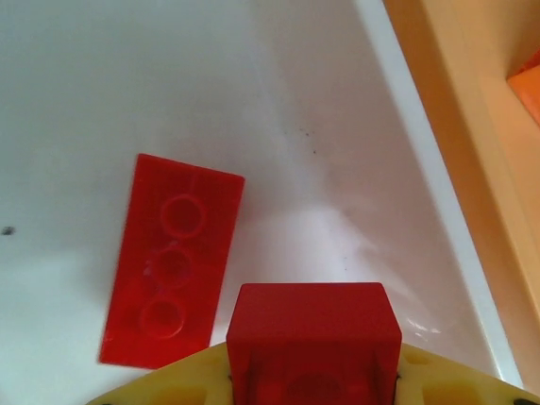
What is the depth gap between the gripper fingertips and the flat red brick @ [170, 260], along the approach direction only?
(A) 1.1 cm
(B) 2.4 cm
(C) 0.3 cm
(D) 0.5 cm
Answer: (B) 2.4 cm
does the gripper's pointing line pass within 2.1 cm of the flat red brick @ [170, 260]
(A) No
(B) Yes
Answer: (A) No
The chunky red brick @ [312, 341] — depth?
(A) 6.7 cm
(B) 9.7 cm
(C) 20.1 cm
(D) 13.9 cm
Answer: (A) 6.7 cm
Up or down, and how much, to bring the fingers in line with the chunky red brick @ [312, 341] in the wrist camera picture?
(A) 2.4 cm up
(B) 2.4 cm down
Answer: (A) 2.4 cm up
